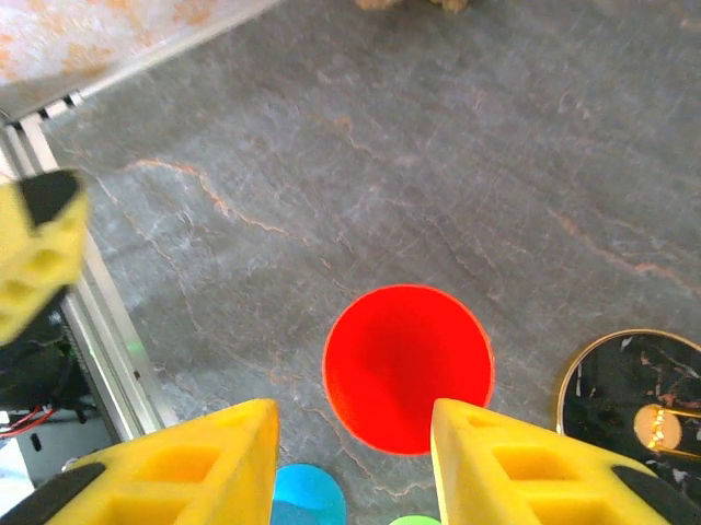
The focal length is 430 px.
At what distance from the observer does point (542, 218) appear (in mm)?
404

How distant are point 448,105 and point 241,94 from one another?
21.6 centimetres

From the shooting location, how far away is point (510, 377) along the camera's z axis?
1.202 feet

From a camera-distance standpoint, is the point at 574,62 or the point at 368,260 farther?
the point at 574,62

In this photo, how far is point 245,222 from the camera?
409 mm

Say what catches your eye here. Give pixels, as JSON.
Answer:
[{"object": "red wine glass", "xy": [408, 366]}]

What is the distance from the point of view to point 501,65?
0.450 meters

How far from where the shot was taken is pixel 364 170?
1.382 feet

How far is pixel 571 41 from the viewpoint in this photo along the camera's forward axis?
45.7 cm

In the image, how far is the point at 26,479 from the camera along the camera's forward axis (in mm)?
346

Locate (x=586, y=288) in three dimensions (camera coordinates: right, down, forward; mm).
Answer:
(210, 27, 385)

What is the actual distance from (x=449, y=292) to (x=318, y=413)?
157 millimetres

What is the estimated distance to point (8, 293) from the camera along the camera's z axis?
133mm

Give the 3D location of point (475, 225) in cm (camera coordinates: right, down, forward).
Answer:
(11.4, -3.1, 40.3)

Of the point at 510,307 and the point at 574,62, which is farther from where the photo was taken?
the point at 574,62

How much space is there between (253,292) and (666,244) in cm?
38.5

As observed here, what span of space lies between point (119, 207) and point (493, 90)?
1.296 ft
